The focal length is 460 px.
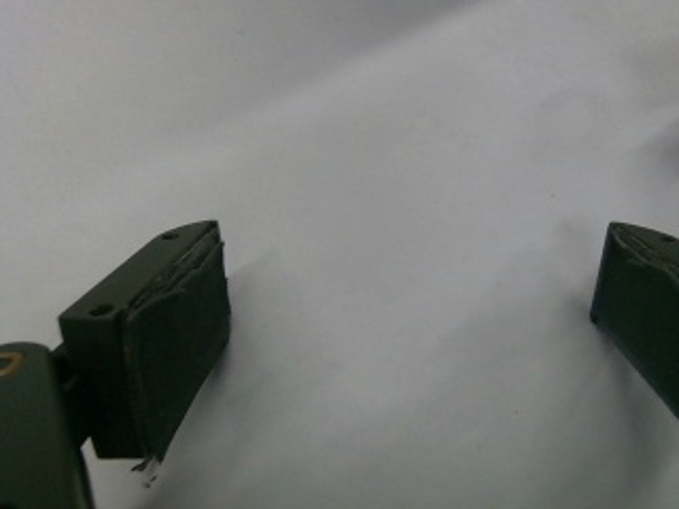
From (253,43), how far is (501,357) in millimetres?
113

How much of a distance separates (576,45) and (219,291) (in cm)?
12.5

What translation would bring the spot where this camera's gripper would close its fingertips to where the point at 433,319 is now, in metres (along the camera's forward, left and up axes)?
(-0.010, -0.001, -0.012)

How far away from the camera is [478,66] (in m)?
0.131

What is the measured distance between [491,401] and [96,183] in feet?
0.354

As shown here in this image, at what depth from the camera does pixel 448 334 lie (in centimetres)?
9.8

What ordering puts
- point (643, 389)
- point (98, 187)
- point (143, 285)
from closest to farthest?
point (143, 285) → point (643, 389) → point (98, 187)

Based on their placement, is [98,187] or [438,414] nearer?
[438,414]

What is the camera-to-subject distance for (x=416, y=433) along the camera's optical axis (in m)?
0.090

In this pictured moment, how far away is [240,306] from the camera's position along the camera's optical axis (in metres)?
0.105

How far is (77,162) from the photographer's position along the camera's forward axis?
12.4 cm

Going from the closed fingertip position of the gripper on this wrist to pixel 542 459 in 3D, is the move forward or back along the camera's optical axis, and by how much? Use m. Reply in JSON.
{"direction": "back", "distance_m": 0.024}

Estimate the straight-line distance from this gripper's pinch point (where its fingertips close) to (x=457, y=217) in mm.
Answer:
14

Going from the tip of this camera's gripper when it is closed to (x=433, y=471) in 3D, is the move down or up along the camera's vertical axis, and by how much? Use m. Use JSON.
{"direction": "down", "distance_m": 0.040}

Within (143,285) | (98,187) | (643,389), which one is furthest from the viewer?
(98,187)

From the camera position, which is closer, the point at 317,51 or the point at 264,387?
the point at 264,387

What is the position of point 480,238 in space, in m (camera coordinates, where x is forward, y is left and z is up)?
(0.108, -0.034, 0.004)

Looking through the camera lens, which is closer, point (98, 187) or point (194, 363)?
point (194, 363)

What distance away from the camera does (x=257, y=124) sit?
126 millimetres

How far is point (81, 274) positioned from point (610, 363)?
11.9 cm

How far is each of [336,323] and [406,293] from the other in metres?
0.017

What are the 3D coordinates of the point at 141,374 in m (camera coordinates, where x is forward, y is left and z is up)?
(0.066, 0.027, -0.016)

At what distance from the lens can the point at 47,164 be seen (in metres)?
0.125

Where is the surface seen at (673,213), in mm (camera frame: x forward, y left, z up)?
(107, -83, 10)

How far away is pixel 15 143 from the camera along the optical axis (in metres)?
0.128

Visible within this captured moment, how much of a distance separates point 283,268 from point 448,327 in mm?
40

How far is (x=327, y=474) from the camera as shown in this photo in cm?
8.9
